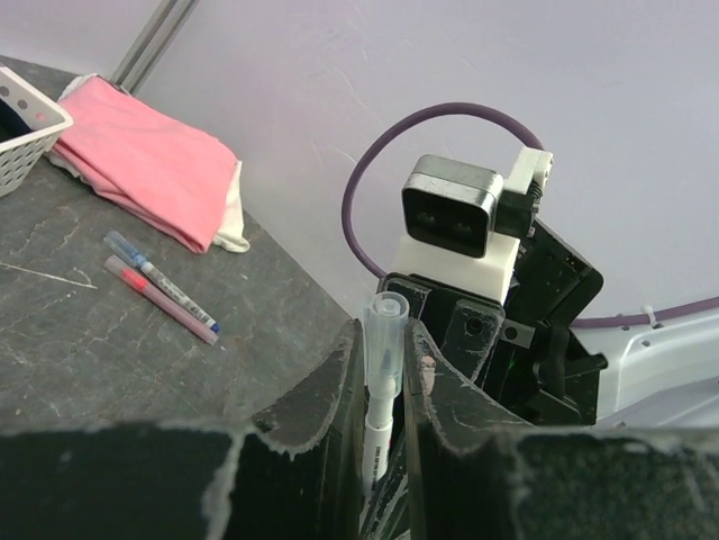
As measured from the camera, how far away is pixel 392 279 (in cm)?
23.2

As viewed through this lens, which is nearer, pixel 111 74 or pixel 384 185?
pixel 384 185

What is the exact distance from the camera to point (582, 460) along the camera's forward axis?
0.103ft

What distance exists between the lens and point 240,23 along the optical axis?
2.442 feet

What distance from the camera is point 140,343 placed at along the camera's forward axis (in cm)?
41.0

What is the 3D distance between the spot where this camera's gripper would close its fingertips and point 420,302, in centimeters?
7.5

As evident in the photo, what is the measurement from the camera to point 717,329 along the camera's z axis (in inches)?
13.13

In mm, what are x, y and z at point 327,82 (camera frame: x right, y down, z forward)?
(-47, -279, 727)

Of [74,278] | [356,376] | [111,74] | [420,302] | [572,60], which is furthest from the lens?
[111,74]

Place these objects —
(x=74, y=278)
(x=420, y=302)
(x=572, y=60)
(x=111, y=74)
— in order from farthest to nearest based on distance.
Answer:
1. (x=111, y=74)
2. (x=572, y=60)
3. (x=74, y=278)
4. (x=420, y=302)

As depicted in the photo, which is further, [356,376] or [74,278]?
[74,278]

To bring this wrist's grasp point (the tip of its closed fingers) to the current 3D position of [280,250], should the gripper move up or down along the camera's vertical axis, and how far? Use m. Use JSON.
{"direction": "up", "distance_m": 0.048}

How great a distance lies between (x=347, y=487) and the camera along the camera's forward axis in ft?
0.252

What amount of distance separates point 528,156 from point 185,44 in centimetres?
71.2

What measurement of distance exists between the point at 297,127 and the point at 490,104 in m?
0.290

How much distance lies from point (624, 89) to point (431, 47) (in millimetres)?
267

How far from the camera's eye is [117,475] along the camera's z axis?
3.3 centimetres

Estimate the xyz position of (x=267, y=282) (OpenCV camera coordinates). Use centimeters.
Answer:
(-11.6, 1.7, 63.2)

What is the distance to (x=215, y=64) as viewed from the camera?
2.515 feet

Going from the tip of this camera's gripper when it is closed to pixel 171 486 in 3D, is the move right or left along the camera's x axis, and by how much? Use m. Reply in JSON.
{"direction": "left", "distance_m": 0.020}

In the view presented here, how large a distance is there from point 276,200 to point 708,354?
61.0 centimetres

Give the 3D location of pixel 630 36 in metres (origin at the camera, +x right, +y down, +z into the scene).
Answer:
(0.356, -0.306, 0.610)

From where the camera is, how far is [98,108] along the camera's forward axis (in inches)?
23.17

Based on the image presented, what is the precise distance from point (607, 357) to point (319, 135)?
544mm

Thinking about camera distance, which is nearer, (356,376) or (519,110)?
(356,376)

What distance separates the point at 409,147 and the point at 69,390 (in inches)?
20.90

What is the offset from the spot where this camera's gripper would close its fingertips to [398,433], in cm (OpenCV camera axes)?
(0.9, 5.1, 5.9)
